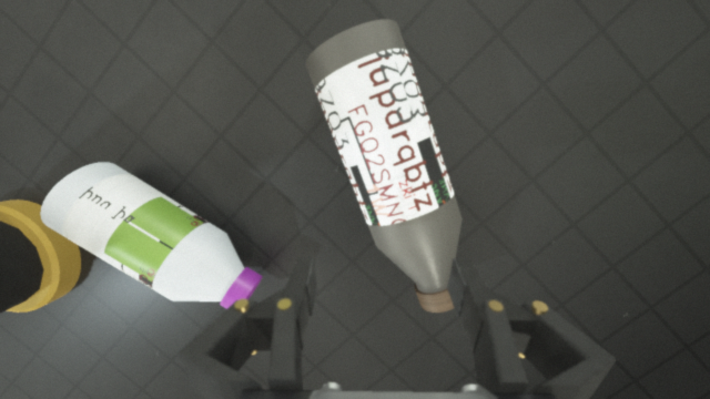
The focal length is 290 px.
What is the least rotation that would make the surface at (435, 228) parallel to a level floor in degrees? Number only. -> 18
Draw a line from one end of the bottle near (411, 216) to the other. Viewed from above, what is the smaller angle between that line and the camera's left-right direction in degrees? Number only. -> 69
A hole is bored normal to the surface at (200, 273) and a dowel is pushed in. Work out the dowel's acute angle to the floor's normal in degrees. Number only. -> 38
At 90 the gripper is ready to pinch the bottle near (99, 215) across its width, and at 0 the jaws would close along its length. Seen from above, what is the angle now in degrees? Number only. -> 33
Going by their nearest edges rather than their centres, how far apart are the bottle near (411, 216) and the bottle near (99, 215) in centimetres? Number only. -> 9
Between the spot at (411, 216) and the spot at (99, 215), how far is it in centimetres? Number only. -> 19
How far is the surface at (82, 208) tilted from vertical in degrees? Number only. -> 69
